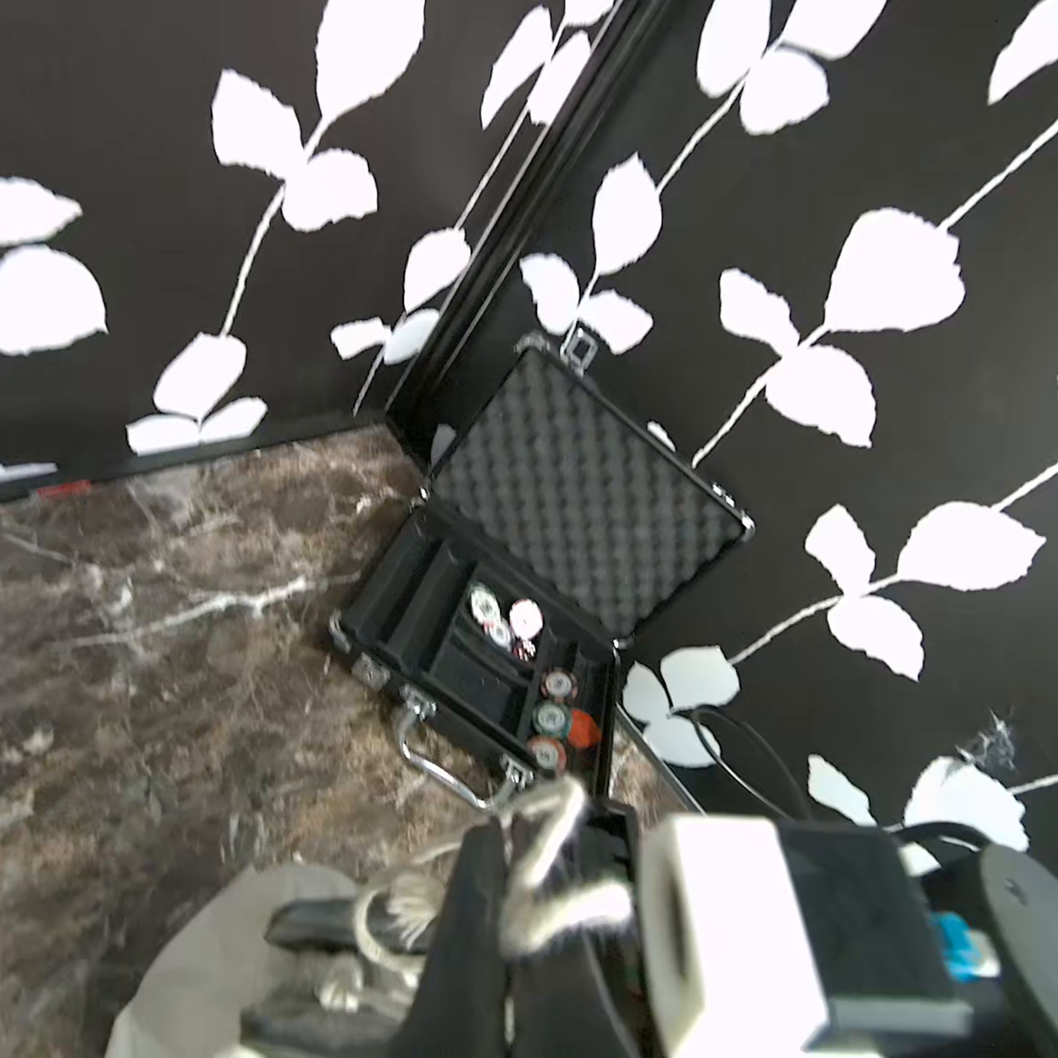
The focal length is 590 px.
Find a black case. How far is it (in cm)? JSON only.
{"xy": [562, 512], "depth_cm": 65.9}
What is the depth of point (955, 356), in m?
0.509
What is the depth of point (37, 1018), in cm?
30.1
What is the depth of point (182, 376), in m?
0.531
